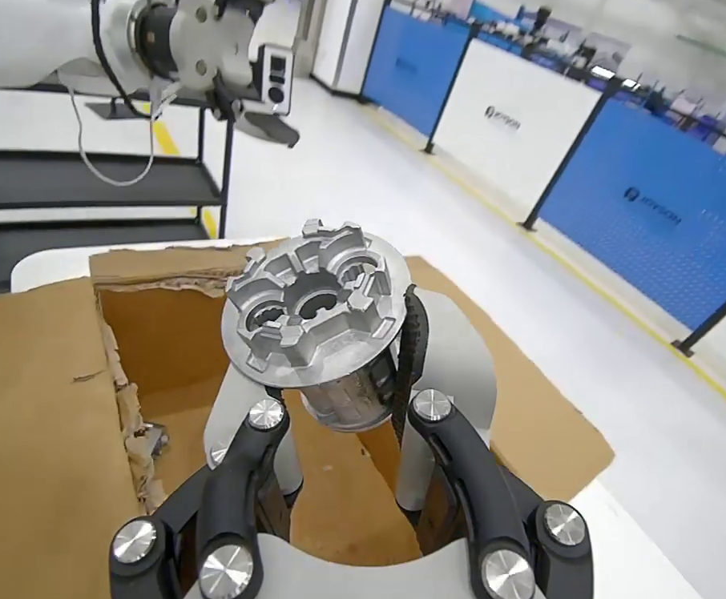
| pixel x=187, y=253 z-depth | 0.39 metres |
| distance pixel x=420, y=173 to pixel x=489, y=232 | 0.91 metres |
| pixel x=420, y=173 or pixel x=489, y=232 nearer camera | pixel x=489, y=232 |
| measured depth of pixel x=62, y=404 | 0.23 metres |
| depth diff pixel x=538, y=118 - pixel x=712, y=285 | 0.75 metres |
| pixel x=577, y=139 camera range | 2.76 metres |
